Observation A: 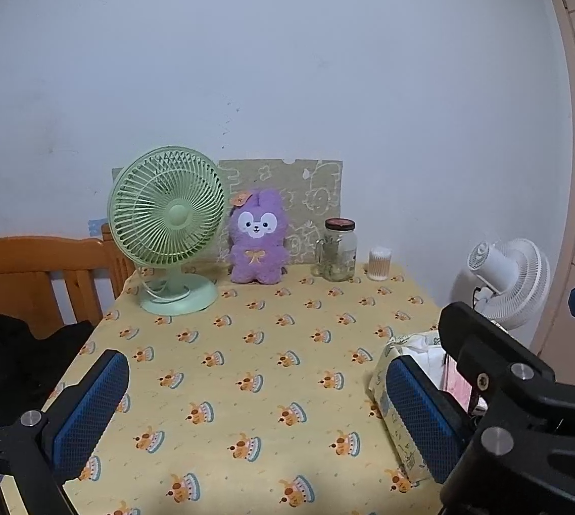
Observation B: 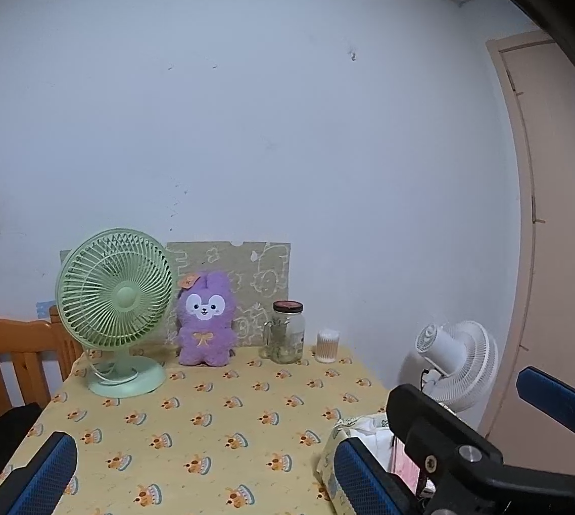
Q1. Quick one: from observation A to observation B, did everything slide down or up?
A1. down

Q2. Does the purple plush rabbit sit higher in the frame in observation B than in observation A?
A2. no

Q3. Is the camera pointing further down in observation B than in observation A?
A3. no

